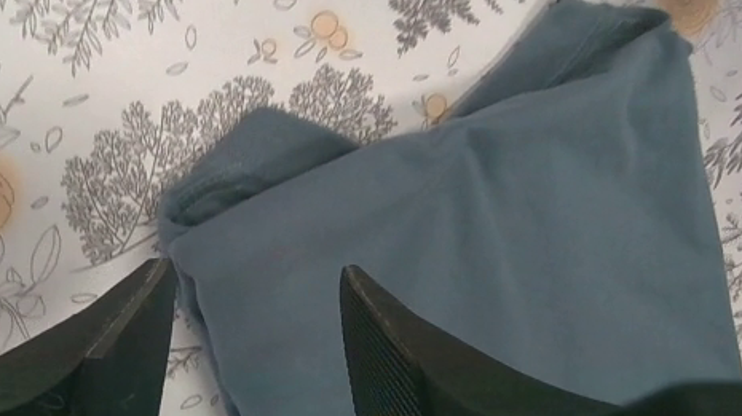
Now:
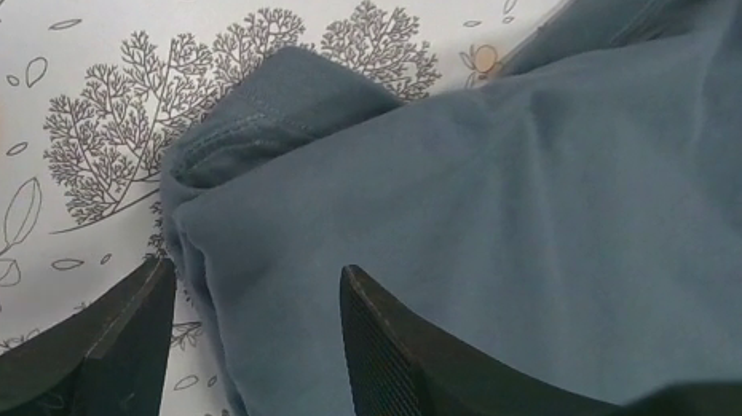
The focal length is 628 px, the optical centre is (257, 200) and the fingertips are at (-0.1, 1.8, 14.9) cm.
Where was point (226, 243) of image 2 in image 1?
[214, 270]
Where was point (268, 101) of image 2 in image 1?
[245, 152]
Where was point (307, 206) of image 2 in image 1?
[281, 237]
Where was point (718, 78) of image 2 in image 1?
[641, 109]
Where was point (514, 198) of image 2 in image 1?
[465, 223]
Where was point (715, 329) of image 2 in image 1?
[685, 336]
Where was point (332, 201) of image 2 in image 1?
[301, 232]
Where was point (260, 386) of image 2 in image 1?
[252, 396]
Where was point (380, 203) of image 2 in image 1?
[344, 231]
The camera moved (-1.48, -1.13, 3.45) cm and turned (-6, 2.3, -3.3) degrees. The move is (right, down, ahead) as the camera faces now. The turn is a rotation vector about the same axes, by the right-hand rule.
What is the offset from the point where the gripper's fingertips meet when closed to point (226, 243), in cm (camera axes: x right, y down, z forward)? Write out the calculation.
Match in image 1: (214, 270)
Lens distortion: small
Without the rotation = (214, 270) rotated by (6, -2.3, 3.3) degrees = (187, 201)
Parallax in y = 201 - 243 = -42 px
Pixels from centre = 201 - 200 = 1 px
Depth = (focal length * move down - pixels from centre * move ahead) / parallax = (628 * (-1.13) - 1 * 3.45) / (-42) = (-709.64 - 3.45) / (-42) = -713.09 / (-42) = 17.0 cm
Right of the camera = (x - centre x) * depth / focal length = (226 - 257) * 17.0 / 628 = -0.8 cm
Down from the camera = (y - centre y) * depth / focal length = (243 - 200) * 17.0 / 628 = 1.2 cm
From the fingertips = (right, down, depth) - fingertips = (-0.8, 1.2, 17.0) - (-0.1, 1.8, 14.9) = (-0.7, -0.6, 2.1) cm
Between the fingers? no
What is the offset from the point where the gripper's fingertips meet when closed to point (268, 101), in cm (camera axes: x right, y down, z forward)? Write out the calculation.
Match in image 1: (245, 152)
Lens distortion: small
Without the rotation = (245, 152) rotated by (6, -2.3, 3.3) degrees = (224, 84)
Parallax in x = 224 - 268 = -44 px
Pixels from centre = 224 - 257 = -33 px
Depth = (focal length * move right - pixels from centre * move ahead) / parallax = (628 * (-1.48) - (-33) * 3.45) / (-44) = (-929.44 - (-113.85)) / (-44) = -815.59 / (-44) = 18.5 cm
Right of the camera = (x - centre x) * depth / focal length = (268 - 257) * 18.5 / 628 = 0.3 cm
Down from the camera = (y - centre y) * depth / focal length = (101 - 200) * 18.5 / 628 = -2.9 cm
From the fingertips = (right, down, depth) - fingertips = (0.3, -2.9, 18.5) - (-0.1, 1.8, 14.9) = (0.4, -4.7, 3.6) cm
Between the fingers? no
